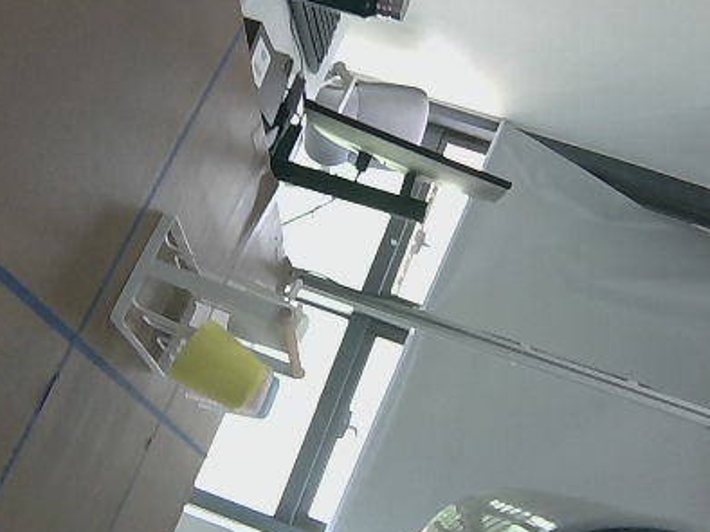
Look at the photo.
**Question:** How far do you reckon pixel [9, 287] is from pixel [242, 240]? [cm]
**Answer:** About 48.8 centimeters.

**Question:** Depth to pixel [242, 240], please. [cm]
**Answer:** About 107.1 centimeters.

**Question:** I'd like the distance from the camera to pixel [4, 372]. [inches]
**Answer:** About 24.6 inches.

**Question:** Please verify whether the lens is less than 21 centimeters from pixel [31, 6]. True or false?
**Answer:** False.

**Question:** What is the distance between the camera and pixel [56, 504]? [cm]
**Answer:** About 79.0 centimeters.

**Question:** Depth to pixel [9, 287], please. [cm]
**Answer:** About 59.6 centimeters.

